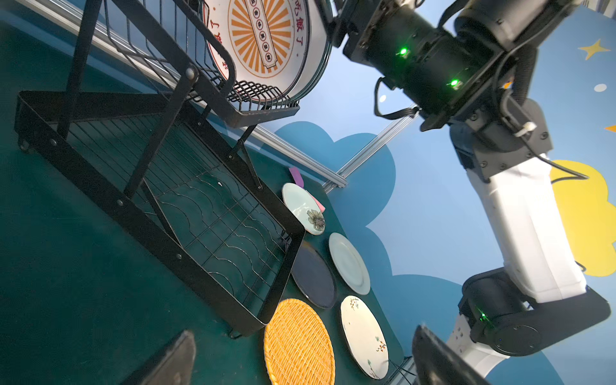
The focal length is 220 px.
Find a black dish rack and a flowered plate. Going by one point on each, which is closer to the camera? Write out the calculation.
Black dish rack: pixel (170, 205), depth ≈ 37.7 cm
Flowered plate: pixel (298, 201), depth ≈ 73.3 cm
Depths: 37.7 < 73.3
Answer: black dish rack
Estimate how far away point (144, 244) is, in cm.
28.7
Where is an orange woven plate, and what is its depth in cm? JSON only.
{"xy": [298, 349], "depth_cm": 41.0}
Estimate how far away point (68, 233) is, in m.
0.265
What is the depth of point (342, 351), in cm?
50.5
